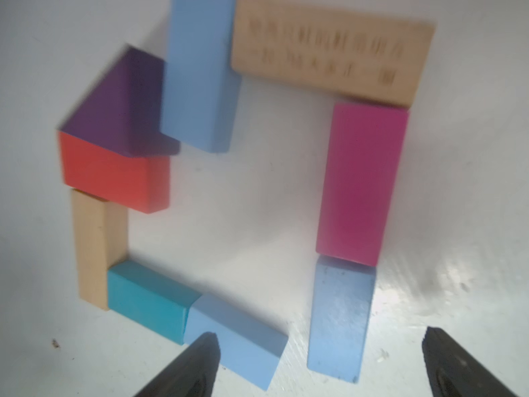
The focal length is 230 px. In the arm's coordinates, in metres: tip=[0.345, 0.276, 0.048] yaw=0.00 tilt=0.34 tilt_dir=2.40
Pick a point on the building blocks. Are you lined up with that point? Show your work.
Building blocks: pixel (362, 181)
Where the gripper would land: (311, 318)
Gap right in the picture ~ 0.018 m
Gap up in the picture ~ 0.060 m
Picture right, in the arm's axes = (cos(yaw), sin(yaw)) = (cos(0.00), sin(0.00)) = (1.000, 0.000)
Picture up, in the arm's axes = (-sin(yaw), cos(yaw)) = (0.000, 1.000)
Move = gap right * picture right + gap up * picture up = 0.018 * (1.000, 0.000) + 0.060 * (0.000, 1.000) = (0.018, 0.060) m
New position = tip + move = (0.345, 0.276) + (0.018, 0.060) = (0.363, 0.336) m
Length of the move = sqrt(0.018**2 + 0.060**2) = 0.063 m
Lined up (within 0.02 m)? 0.063 >= 0.02, so no
